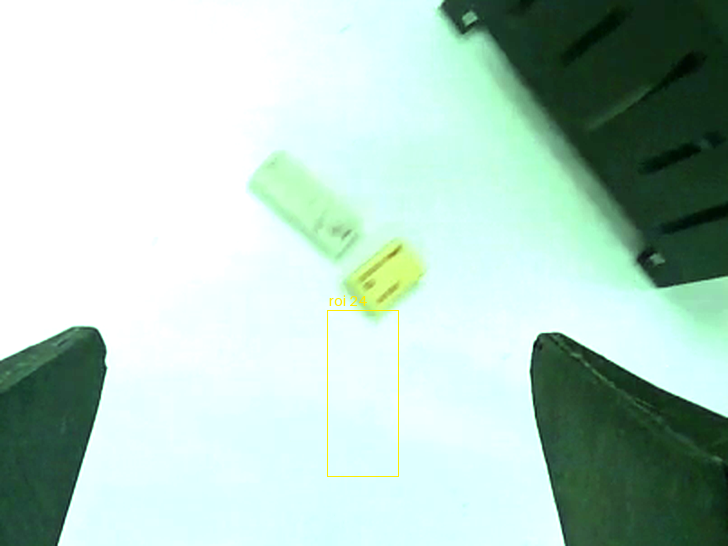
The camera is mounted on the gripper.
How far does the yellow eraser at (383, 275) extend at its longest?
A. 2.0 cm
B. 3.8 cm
B. 3.8 cm
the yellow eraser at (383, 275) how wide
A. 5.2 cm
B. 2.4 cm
B. 2.4 cm
